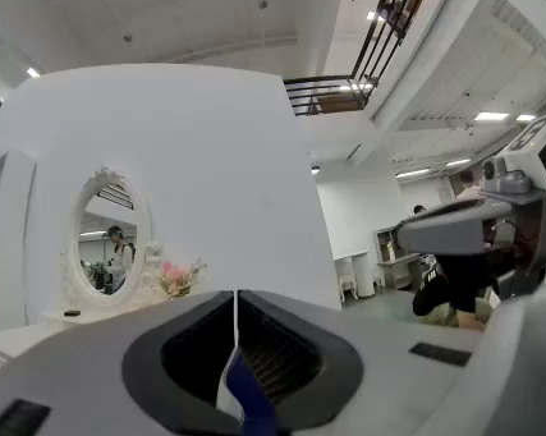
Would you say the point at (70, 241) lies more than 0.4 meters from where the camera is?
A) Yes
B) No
A

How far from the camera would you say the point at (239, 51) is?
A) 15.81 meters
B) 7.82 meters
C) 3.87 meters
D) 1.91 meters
C

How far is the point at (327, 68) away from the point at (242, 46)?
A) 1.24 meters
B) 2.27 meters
B

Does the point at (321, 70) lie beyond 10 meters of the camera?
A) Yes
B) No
B

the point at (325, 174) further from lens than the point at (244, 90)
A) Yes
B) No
A

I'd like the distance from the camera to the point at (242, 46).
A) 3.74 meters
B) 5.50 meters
A

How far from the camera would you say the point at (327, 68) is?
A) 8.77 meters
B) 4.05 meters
B

